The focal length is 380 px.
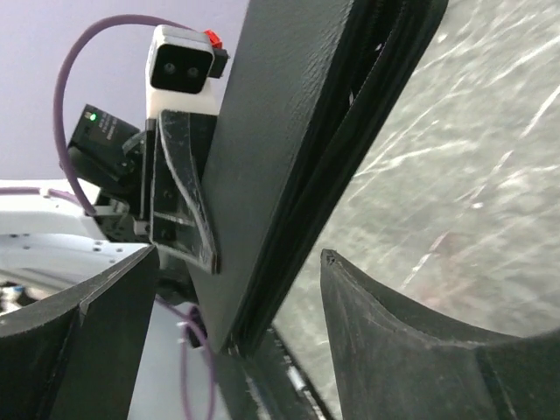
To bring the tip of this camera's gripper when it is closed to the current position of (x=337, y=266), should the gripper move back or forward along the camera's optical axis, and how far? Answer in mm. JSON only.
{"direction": "back", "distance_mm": 28}

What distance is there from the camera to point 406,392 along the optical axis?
2.61 inches

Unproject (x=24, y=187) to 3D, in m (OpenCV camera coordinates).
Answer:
(-0.289, -0.025, 0.406)

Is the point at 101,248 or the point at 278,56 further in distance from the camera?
the point at 101,248

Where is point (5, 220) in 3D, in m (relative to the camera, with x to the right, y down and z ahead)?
(-0.309, 0.012, 0.403)

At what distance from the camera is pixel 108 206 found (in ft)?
1.265

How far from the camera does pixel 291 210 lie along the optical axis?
0.161 m

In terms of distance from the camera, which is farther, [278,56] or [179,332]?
[179,332]

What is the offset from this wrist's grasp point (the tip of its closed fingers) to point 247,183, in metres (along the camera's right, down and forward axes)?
(0.000, -0.031, 0.040)

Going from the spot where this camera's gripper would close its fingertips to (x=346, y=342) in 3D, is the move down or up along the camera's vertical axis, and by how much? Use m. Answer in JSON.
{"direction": "down", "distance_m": 0.019}

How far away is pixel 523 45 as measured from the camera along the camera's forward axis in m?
0.422

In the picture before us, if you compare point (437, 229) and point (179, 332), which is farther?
point (179, 332)

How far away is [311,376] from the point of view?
1.419ft

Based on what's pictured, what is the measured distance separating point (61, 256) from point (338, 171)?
44.7 cm

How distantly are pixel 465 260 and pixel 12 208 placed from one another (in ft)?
1.542

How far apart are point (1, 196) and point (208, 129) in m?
0.295

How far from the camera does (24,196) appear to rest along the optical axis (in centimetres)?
40.4

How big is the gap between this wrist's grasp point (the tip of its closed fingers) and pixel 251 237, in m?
0.033

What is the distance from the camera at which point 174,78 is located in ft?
0.903

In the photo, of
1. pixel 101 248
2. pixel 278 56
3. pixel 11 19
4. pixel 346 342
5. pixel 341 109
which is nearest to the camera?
pixel 346 342

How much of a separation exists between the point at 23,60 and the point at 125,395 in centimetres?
70.3

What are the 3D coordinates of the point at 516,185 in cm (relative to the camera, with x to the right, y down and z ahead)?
(21.7, -2.2, 36.3)

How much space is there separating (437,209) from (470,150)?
0.233 ft

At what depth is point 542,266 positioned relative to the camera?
0.321m

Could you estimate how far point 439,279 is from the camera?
1.237ft

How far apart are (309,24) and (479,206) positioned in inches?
12.00

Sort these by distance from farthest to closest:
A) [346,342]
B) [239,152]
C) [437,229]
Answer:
[437,229], [239,152], [346,342]
